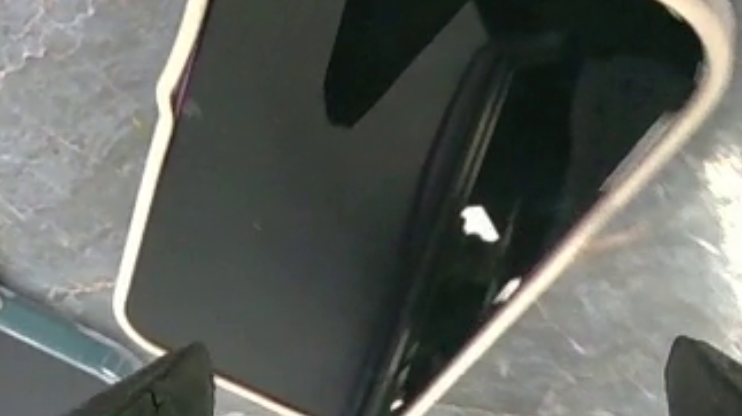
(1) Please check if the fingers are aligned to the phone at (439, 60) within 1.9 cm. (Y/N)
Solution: N.
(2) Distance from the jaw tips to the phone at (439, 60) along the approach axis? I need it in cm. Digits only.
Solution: 3
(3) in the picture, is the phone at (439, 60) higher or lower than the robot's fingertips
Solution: Higher.
